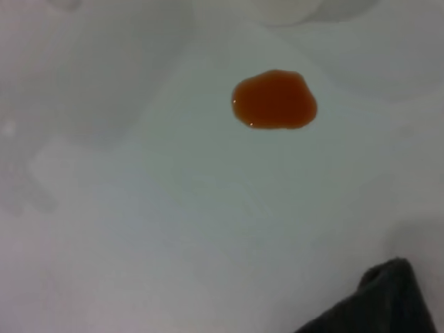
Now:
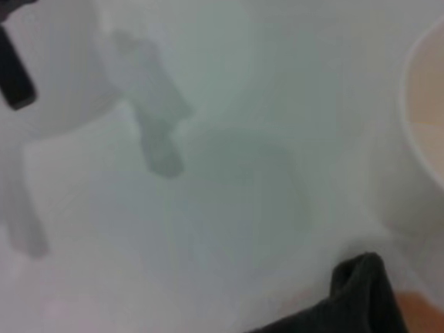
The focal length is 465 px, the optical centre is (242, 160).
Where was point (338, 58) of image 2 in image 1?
out of view
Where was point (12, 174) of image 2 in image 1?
out of view
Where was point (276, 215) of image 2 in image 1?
[173, 48]
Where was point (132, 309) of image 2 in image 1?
[74, 148]
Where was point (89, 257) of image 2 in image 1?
[30, 120]
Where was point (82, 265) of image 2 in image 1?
[25, 127]
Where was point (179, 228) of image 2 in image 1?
[97, 79]
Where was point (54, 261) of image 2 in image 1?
[2, 130]
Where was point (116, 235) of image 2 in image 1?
[47, 98]
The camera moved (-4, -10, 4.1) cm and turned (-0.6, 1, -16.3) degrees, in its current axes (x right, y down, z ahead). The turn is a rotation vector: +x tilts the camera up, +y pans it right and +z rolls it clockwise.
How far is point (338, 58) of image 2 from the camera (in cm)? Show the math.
Match in image 1: out of view, so can't triangulate
Depth by eye ≈ 24.2 cm
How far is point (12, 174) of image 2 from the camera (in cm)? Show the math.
Match in image 1: out of view, so can't triangulate
Depth by eye ≈ 22.0 cm
